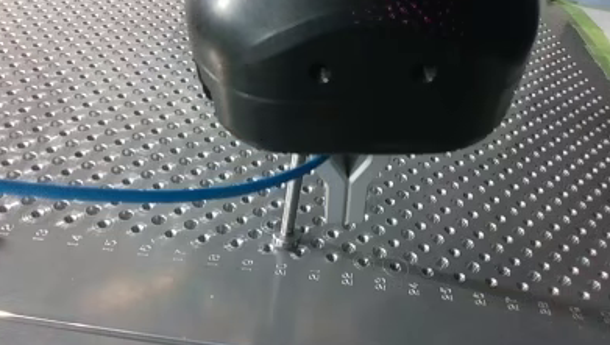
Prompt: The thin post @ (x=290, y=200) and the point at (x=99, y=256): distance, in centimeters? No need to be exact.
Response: 11

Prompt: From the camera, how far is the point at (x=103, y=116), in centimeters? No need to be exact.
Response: 37

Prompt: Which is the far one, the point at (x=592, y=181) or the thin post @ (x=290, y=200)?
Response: point at (x=592, y=181)

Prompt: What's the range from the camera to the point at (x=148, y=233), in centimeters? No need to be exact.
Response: 29

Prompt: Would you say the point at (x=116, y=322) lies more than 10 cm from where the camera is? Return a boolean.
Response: True

